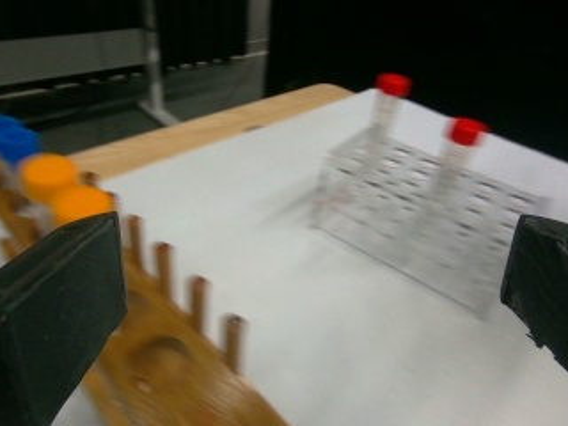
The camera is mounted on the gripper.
Depth reading at the spot at pixel (258, 43)? Report lengths in centimeters. Tell me briefly.
Around 280 cm.
Depth reading at the spot at pixel (336, 222)? Report lengths in centimeters. Tell me briefly.
Around 35 cm.
Depth reading at the spot at pixel (25, 96)? Report lengths in centimeters. Tell me briefly.
Around 186 cm.
Depth reading at the spot at pixel (148, 256)? Report lengths in centimeters. Tell me briefly.
Around 29 cm.
Depth reading at the spot at pixel (350, 322)? Report lengths in centimeters. Tell me briefly.
Around 27 cm.
Depth reading at the spot at pixel (462, 380)? Report lengths in centimeters. Tell me briefly.
Around 24 cm.
Where along the depth axis is the spot at pixel (59, 146), counting from the camera? Report lengths in centimeters. Tell me briefly.
Approximately 155 cm.
